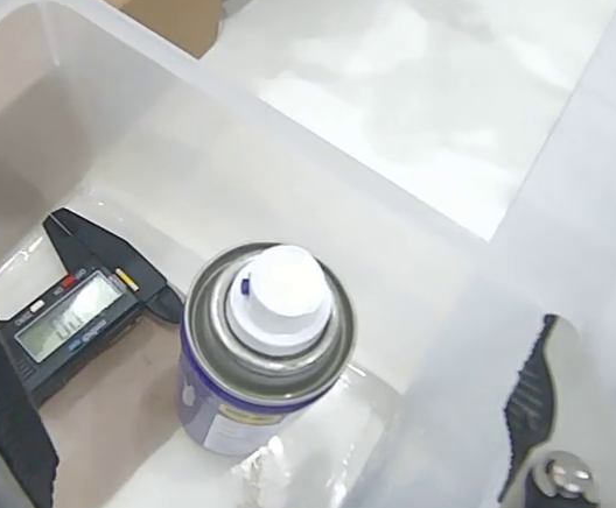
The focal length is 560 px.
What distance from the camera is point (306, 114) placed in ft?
0.972

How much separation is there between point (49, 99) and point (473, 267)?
6.12 inches

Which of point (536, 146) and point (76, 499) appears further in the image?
point (536, 146)

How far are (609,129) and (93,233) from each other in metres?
1.483

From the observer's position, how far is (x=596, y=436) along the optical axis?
0.094m

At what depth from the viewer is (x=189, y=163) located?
0.205 metres

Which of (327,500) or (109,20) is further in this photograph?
(327,500)

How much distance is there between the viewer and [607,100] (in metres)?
1.471

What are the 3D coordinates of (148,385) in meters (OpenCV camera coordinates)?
(-0.063, 0.052, 0.216)

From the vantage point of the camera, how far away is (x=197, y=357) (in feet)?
0.422

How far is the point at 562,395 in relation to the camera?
0.100 metres

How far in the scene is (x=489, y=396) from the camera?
0.548 ft

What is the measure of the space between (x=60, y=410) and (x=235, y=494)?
0.243ft

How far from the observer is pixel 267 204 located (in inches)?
7.73

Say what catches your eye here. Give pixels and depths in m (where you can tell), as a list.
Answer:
- small spray can (264,351): 0.124 m
- black digital caliper (70,324): 0.205 m
- upright blue-labelled metal spray can (243,400): 0.128 m
- clear plastic bin (76,29)

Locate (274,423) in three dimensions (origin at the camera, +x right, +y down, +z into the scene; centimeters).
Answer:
(-0.9, 4.7, 15.3)

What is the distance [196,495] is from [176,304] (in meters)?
0.075
